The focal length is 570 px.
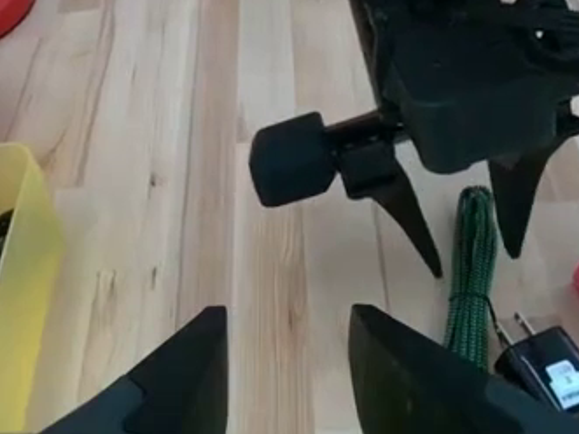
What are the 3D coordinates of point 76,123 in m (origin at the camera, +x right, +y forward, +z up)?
(-0.169, 0.435, 0.074)

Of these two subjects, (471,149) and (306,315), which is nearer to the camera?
(471,149)

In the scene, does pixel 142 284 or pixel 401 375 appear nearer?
pixel 401 375

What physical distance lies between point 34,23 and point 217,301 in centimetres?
35.7

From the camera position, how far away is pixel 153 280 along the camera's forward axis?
0.347 metres

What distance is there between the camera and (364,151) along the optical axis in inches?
10.53

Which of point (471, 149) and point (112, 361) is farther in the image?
point (112, 361)

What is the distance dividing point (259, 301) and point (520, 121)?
18.3 centimetres

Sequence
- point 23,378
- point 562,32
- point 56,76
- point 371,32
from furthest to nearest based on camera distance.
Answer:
point 56,76, point 23,378, point 371,32, point 562,32

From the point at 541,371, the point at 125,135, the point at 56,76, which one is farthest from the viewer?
the point at 56,76

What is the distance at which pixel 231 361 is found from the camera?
0.313 metres

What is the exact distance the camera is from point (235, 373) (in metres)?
0.309

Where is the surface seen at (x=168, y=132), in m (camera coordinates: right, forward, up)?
(-0.091, 0.421, 0.063)

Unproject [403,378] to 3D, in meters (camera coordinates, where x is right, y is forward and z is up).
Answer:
(0.015, 0.079, -0.022)

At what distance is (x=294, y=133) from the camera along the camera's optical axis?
0.275m

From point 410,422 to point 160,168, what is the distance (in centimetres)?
34.7

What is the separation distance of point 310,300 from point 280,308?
18 millimetres

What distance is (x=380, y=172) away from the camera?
0.269m

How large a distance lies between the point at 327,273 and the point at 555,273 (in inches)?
4.99

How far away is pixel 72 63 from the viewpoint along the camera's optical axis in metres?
0.479

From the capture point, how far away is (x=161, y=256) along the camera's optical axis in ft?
1.173

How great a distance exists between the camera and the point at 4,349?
11.09 inches

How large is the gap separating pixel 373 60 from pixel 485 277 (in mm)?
146
